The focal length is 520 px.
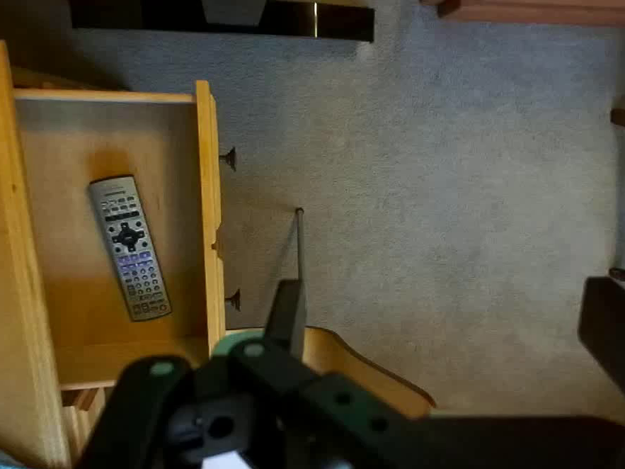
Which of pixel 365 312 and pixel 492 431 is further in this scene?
pixel 365 312

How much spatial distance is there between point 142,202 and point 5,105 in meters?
0.244

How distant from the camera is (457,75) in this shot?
130.3cm

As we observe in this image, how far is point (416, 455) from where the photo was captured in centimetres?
7.5

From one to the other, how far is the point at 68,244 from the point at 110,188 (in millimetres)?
101

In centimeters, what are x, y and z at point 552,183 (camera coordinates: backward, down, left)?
(-141.0, -14.2, -67.1)

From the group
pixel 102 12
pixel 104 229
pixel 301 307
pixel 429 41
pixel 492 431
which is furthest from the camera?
pixel 429 41

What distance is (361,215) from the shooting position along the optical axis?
4.421 ft

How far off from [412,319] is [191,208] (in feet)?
2.822

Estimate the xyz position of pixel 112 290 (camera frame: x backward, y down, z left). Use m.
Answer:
(-0.771, 0.081, 0.286)

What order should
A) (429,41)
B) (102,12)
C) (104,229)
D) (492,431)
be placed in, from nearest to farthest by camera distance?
1. (492,431)
2. (104,229)
3. (102,12)
4. (429,41)

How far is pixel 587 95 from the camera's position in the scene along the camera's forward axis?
1.373 meters

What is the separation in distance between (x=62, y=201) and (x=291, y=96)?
2.165 ft

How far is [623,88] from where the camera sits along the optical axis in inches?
54.50

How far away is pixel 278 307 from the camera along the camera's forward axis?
0.458 ft

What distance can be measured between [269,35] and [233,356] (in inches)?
47.44

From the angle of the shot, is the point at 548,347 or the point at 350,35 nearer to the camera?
the point at 350,35

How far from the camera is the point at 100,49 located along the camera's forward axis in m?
1.162

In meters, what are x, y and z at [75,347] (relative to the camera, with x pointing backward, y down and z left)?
(-0.764, 0.160, 0.335)

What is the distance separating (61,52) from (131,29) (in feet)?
0.507

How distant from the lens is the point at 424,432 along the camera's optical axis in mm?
86

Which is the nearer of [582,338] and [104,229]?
[582,338]

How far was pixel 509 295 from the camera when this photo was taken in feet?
4.803
